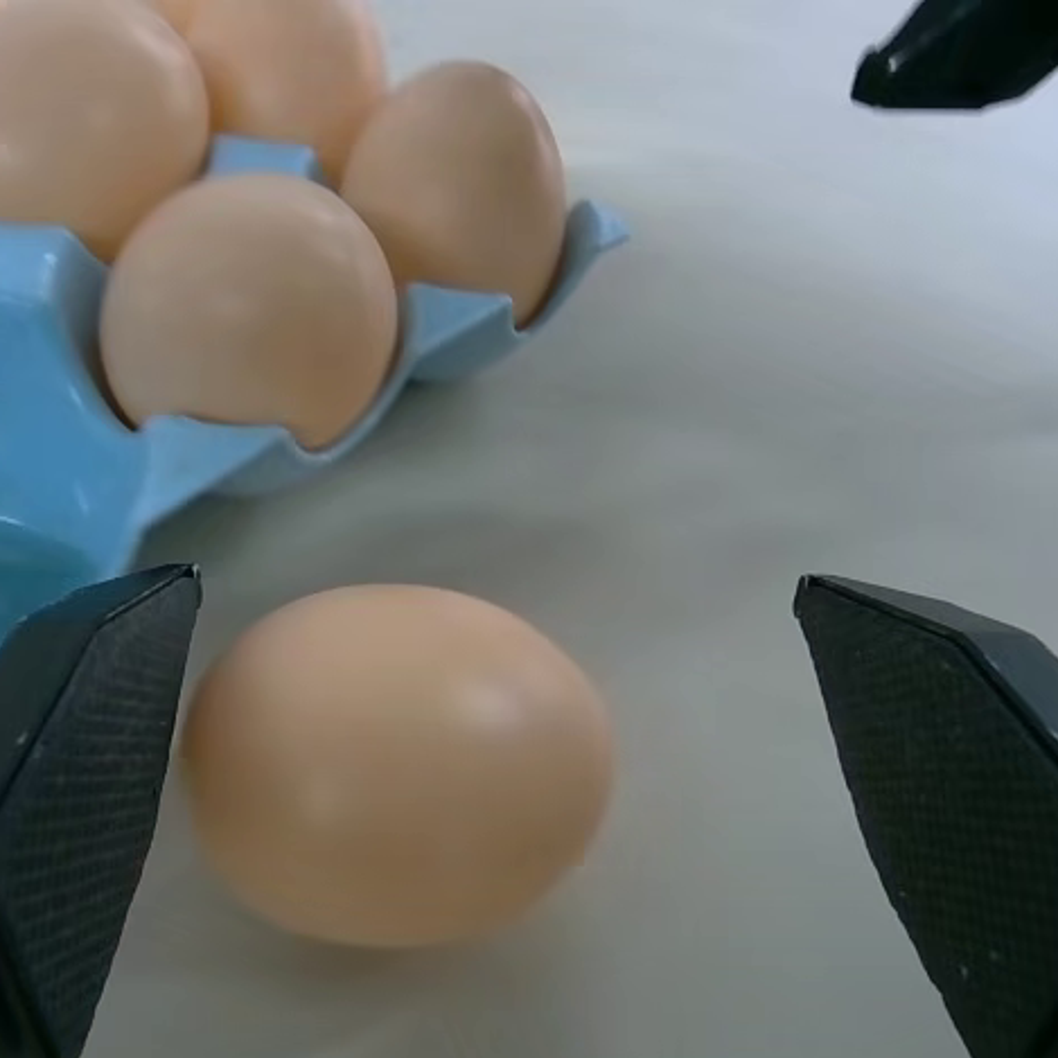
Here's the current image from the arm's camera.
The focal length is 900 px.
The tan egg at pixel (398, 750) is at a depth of nine centimetres.
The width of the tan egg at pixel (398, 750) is five centimetres.
